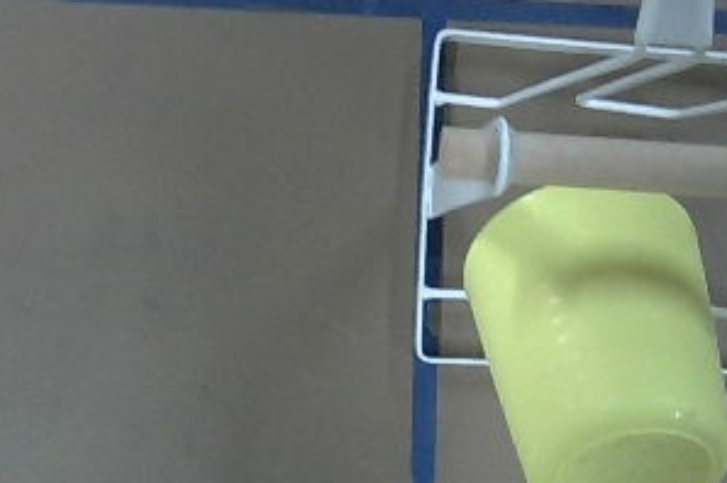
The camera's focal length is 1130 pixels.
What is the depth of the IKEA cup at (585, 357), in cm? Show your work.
Actual size ≈ 6.4 cm
Edges: (495, 375), (712, 332)
Size in pixels = √((712 - 495)² + (375 - 332)²) = 221 px
Depth = focal length · actual size / size in pixels = 1130 · 6.4 / 221 = 32.7 cm
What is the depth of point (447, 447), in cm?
45.6
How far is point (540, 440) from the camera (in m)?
0.312
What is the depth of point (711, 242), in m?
0.464
